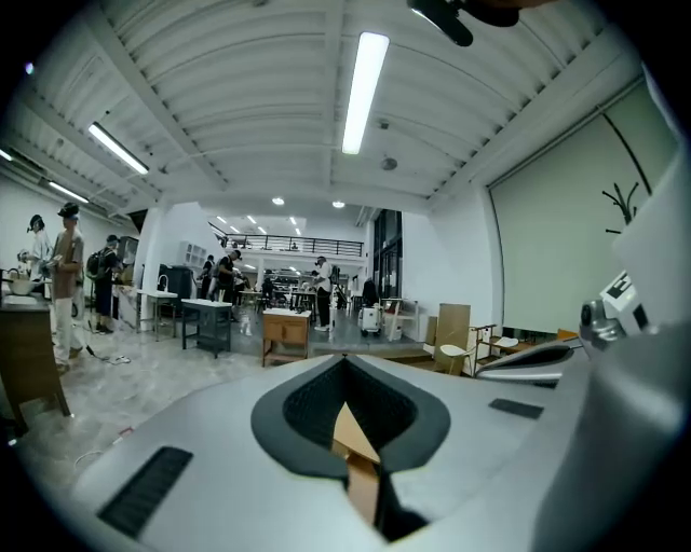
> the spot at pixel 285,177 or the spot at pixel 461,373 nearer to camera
The nearer one is the spot at pixel 461,373.
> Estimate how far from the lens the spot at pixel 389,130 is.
About 1.46 m from the camera.
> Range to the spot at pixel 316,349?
Depth: 2.37 m.
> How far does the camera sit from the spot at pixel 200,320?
Looks like 2.09 m.
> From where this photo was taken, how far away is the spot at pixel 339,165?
Looks like 2.13 m.
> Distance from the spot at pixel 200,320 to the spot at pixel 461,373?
That's roughly 3.96 m.
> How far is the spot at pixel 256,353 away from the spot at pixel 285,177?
~2.89 m
